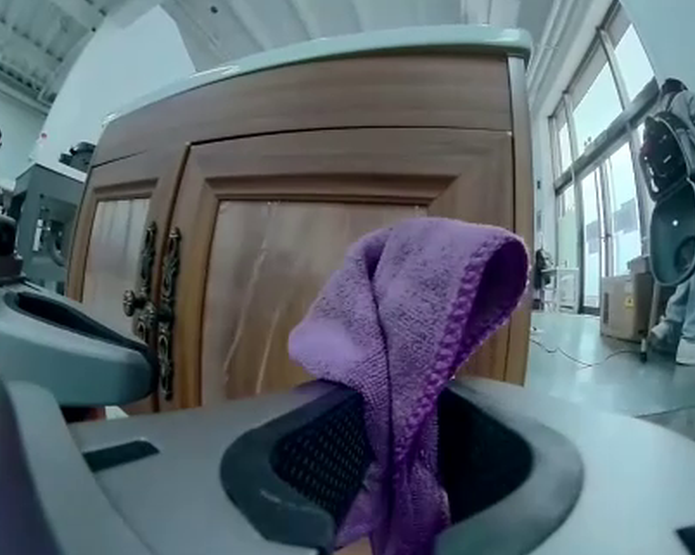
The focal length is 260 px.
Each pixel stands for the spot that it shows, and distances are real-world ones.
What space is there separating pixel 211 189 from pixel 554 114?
6533mm

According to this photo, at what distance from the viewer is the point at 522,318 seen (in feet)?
0.41

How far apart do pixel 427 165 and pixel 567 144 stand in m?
5.55

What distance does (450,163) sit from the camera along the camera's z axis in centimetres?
14.1

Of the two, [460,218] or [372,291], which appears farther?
[460,218]

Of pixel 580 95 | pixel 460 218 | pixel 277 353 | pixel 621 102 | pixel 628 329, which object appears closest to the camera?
pixel 460 218

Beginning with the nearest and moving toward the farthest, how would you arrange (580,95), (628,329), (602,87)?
(628,329), (602,87), (580,95)

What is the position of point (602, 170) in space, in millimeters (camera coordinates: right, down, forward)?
(3626, -1492, 2437)

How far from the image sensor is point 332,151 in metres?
0.17

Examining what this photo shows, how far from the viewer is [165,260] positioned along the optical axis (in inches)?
8.55

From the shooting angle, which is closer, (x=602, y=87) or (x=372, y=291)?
(x=372, y=291)

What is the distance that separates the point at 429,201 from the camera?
0.489 ft

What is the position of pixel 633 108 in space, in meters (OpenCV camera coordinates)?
(3.257, -1.939, 1.496)

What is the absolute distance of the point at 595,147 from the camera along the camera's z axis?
7.884 ft

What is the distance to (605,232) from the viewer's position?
2442 mm

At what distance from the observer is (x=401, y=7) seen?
3.18 metres

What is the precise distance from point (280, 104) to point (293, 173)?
70 millimetres

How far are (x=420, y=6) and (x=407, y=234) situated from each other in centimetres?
570.5

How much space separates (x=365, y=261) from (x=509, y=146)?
11.8cm

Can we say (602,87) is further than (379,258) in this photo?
Yes

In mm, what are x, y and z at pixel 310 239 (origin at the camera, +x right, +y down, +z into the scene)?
(-26, -25, 178)

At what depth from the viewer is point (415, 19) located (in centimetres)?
336.3

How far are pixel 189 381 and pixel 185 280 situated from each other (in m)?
0.08
